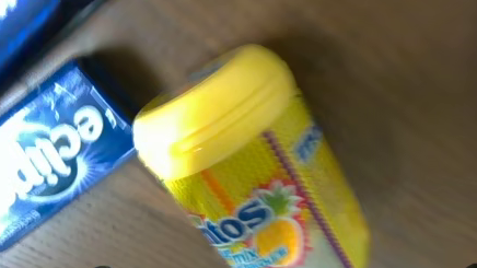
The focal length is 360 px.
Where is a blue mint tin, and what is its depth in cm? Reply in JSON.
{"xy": [50, 148], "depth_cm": 11.9}
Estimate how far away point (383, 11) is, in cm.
14.1
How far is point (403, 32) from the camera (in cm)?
14.6
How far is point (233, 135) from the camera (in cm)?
9.9
